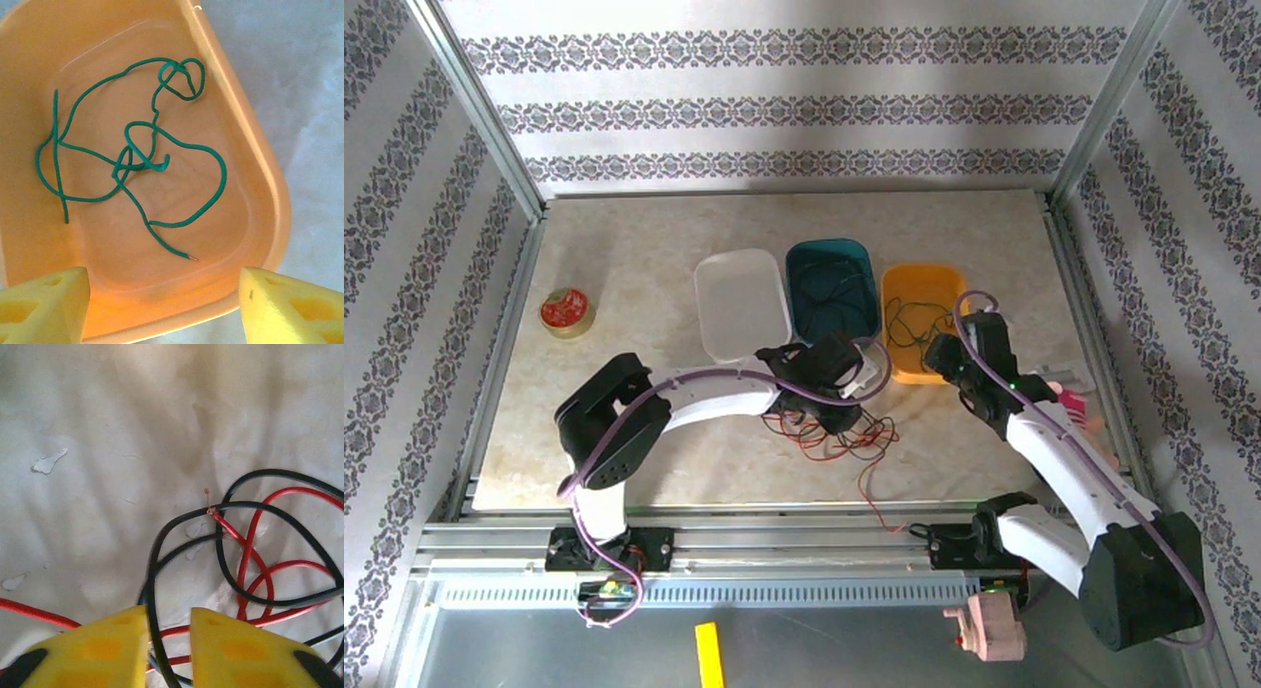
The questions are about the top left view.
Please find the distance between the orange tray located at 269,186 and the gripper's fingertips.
0.065 m, roughly.
